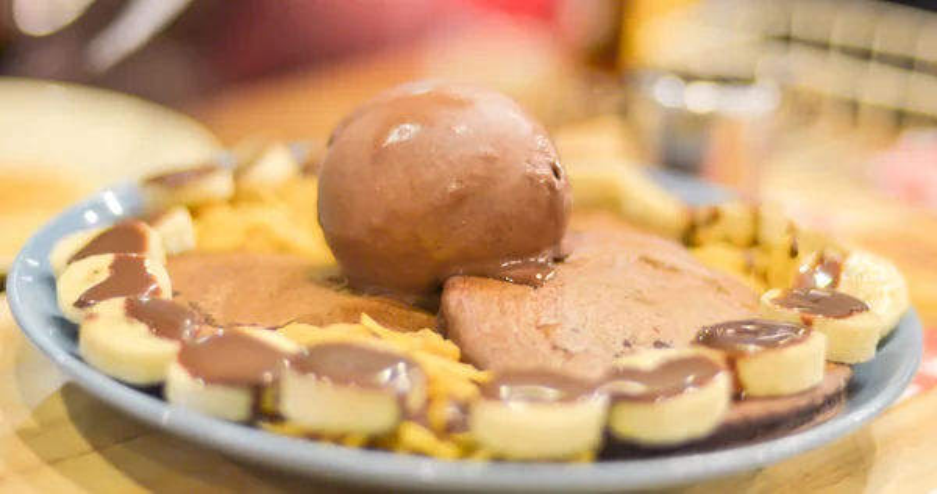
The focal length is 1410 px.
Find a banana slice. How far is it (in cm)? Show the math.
Pixel: (352, 390)
Edges: (280, 390), (425, 390)
Apparent span = 425 - 280 = 145 px
Physical span ≈ 3.1 cm
Distance = focal length × physical span / apparent span = 1410 × 3.1 / 145 = 30.1 cm
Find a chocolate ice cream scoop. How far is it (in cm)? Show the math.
Pixel: (441, 193)
Edges: (319, 189), (569, 193)
Apparent span = √((569 - 319)² + (193 - 189)²) = 250 px
Physical span ≈ 6.6 cm
Distance = focal length × physical span / apparent span = 1410 × 6.6 / 250 = 37.2 cm
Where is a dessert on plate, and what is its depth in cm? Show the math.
Pixel: (469, 296)
Edges: (50, 258), (887, 327)
Apparent span = √((887 - 50)² + (327 - 258)²) = 840 px
Physical span ≈ 21.9 cm
Distance = focal length × physical span / apparent span = 1410 × 21.9 / 840 = 36.8 cm
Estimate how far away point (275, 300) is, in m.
0.371
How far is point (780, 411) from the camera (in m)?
0.324
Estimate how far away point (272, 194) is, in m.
0.473
